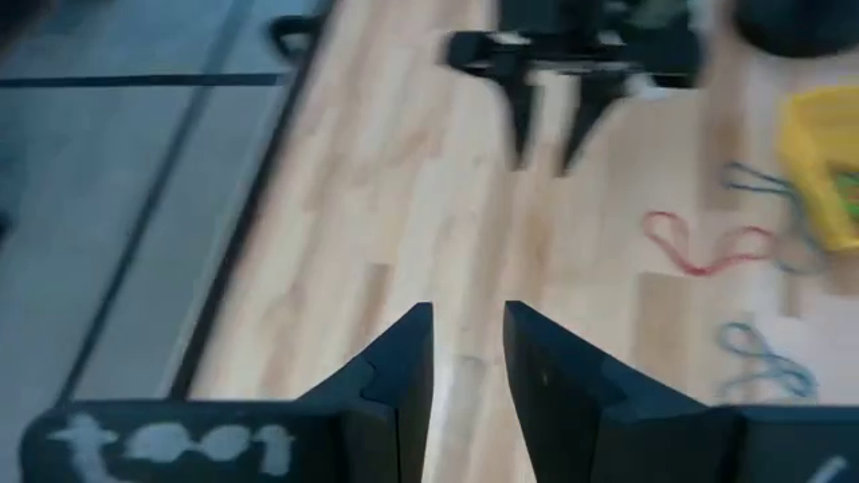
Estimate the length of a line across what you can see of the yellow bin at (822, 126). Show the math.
Real span ≈ 13.4 cm
Opposite edges: (818, 89), (818, 236)
Apparent span = 236 − 89 = 147 px
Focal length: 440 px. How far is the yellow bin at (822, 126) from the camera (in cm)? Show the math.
Depth = focal length × real span / apparent span = 440 × 13.4 / 147 = 40.1 cm
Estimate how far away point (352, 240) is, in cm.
54.6
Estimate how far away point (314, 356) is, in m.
0.50
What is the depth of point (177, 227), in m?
1.80
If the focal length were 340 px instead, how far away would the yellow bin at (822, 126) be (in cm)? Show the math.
Depth = focal length × real span / apparent span = 340 × 13.4 / 147 = 31.0 cm
